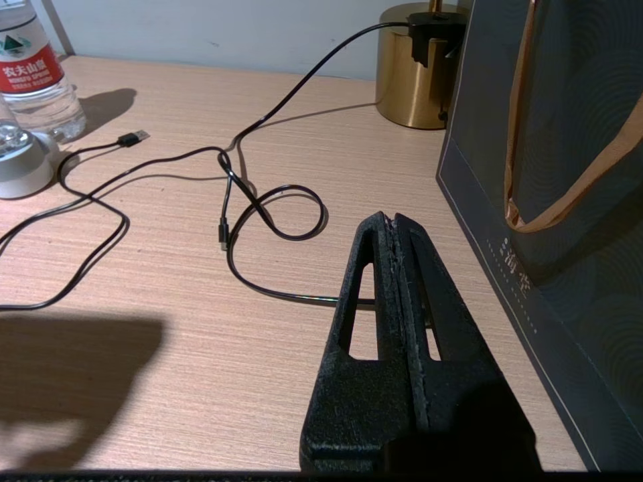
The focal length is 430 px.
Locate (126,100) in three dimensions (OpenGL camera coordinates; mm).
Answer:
(-250, 181, -561)

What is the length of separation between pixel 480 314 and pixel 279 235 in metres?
0.186

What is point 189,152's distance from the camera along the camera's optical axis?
1.572 ft

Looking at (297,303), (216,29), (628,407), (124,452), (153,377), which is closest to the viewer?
(628,407)

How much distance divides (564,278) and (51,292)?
0.379 m

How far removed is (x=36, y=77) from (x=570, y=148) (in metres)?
0.490

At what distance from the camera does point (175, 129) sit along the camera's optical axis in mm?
514

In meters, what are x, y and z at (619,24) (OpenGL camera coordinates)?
(0.134, 0.098, -0.178)

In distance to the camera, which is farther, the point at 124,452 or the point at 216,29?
the point at 216,29

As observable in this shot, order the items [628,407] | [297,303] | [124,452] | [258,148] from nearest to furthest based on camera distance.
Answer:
[628,407], [124,452], [297,303], [258,148]

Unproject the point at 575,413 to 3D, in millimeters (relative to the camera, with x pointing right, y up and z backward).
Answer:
(161, -110, -252)

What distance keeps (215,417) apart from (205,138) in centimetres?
32.8

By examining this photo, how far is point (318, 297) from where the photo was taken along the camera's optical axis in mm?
338

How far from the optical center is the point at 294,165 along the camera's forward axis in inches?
18.23

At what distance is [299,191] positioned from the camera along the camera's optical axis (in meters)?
0.431

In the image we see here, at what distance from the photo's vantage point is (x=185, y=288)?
13.77 inches

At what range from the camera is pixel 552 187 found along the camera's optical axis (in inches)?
9.58

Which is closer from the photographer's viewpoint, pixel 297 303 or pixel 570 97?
pixel 570 97

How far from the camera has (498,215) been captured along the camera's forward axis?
316 mm

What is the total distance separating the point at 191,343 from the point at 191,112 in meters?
0.333

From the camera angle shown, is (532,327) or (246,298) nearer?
(532,327)

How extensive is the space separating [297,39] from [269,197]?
282mm

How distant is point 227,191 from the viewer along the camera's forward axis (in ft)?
1.403
